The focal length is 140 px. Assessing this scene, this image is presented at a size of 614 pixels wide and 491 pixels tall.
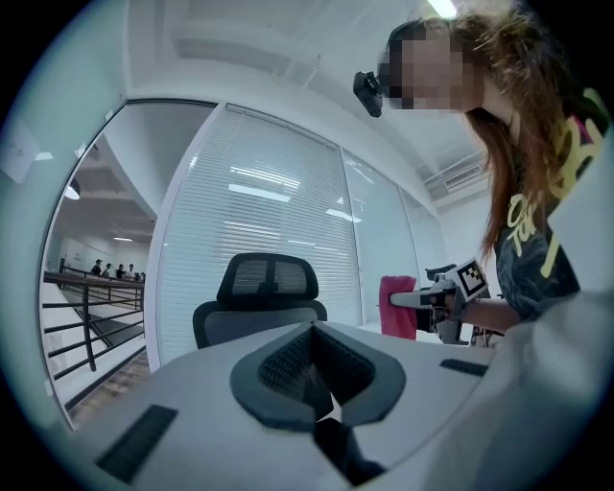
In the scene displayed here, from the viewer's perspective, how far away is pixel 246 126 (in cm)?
83.2

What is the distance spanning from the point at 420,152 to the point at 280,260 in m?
3.305

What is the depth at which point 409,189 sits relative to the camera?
76.28 inches

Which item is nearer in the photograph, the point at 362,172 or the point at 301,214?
the point at 301,214

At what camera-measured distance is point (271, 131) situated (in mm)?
930

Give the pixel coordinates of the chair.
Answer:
(265, 299)

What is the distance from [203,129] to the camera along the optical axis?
624 millimetres

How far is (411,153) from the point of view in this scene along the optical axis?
7.038 feet

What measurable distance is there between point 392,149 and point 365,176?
67.60 inches

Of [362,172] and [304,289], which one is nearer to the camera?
[304,289]

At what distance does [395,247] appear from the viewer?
1262mm

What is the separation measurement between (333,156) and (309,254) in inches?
39.18

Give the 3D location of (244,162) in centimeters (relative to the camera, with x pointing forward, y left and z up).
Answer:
(75.5, 38.1, 50.4)

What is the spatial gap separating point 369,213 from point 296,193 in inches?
26.89

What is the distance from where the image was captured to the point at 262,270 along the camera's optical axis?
50.3cm

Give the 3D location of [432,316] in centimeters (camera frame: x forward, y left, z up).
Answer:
(21.6, -24.5, -13.9)

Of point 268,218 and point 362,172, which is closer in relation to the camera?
point 268,218

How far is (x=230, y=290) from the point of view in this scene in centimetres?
40.7
